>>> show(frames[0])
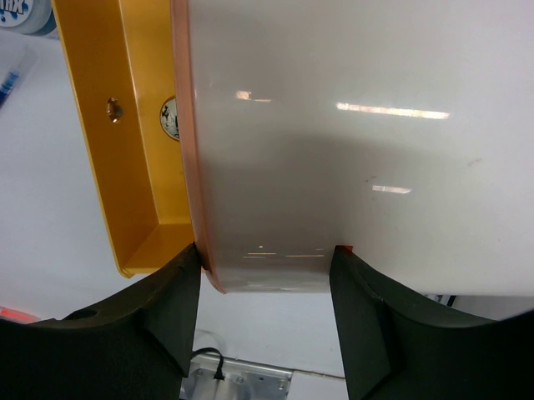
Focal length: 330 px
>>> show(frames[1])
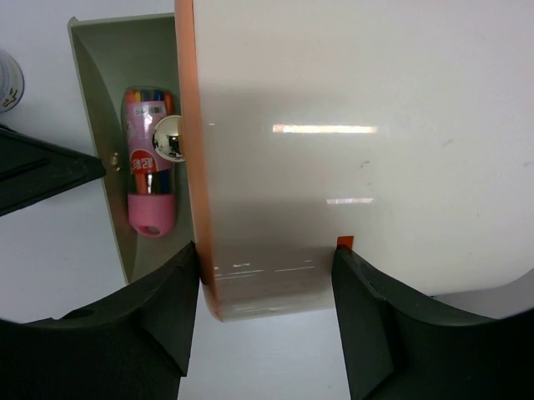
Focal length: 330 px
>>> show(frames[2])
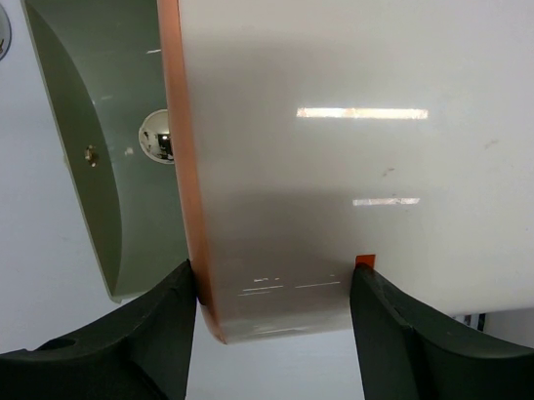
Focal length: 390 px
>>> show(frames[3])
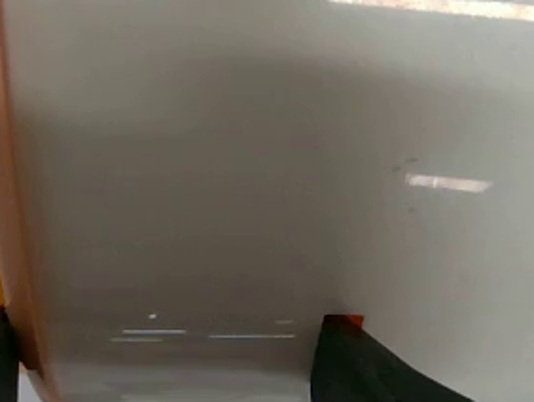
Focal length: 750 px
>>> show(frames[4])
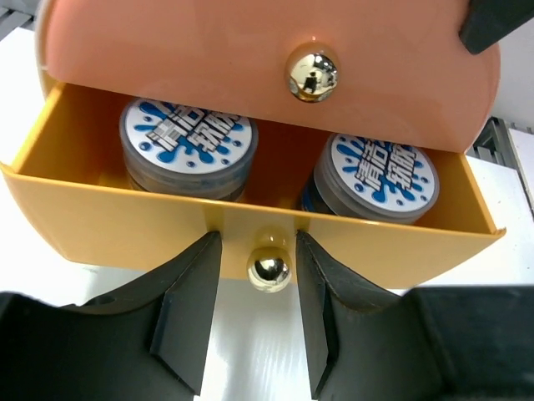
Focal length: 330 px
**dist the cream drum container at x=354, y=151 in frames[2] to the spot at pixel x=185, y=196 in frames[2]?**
About 5.2 cm

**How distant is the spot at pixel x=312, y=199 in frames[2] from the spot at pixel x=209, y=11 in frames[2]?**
About 6.0 cm

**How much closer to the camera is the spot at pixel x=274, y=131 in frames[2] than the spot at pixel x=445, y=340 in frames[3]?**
2.7 cm

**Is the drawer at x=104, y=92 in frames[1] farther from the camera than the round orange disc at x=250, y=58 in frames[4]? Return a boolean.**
True

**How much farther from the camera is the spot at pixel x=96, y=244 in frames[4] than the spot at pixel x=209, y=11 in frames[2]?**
5.2 cm

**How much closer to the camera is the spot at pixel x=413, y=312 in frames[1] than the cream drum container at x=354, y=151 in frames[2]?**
4.2 cm

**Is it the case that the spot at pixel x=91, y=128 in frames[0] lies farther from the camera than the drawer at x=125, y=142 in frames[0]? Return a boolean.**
False

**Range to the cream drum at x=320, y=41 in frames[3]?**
About 11.1 cm

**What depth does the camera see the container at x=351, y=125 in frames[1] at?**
About 11.3 cm

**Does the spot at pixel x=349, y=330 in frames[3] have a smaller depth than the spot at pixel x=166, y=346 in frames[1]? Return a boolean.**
False

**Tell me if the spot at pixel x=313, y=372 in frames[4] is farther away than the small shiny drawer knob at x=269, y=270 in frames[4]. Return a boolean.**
False

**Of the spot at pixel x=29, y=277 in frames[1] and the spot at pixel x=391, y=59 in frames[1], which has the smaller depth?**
The spot at pixel x=391, y=59 in frames[1]

